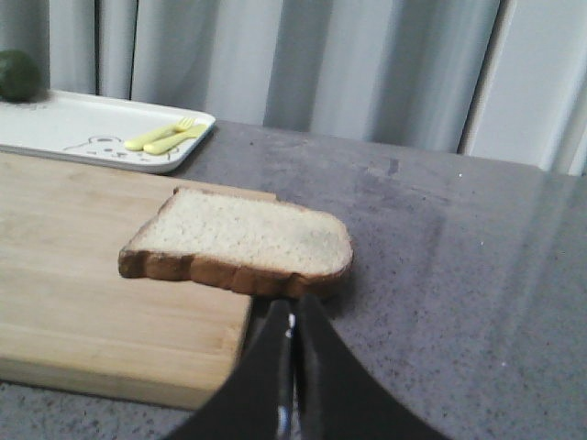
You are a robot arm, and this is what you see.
does point x=371, y=114 exceed 1 m in distance from the camera
nope
Along the viewing direction, how far away is point x=471, y=295 (metres)? No need to be exact.
0.33 m
If you measured straight from point x=580, y=114 to point x=23, y=136 with a ruler, what would you get (metres)? No need to be exact.
0.75 m
Depth of point x=291, y=48 minus depth of point x=513, y=284 (metres)? No need to be exact.
0.37 m
Depth of point x=580, y=114 from the viewer (metres)? No need to be exact.
0.68 m
Tell me the distance from the camera to point x=23, y=136. I need it in metres. No need to be exact.
0.51 m
What's the distance to point x=173, y=151 from the camera position (metres)? No need to be exact.
0.54 m
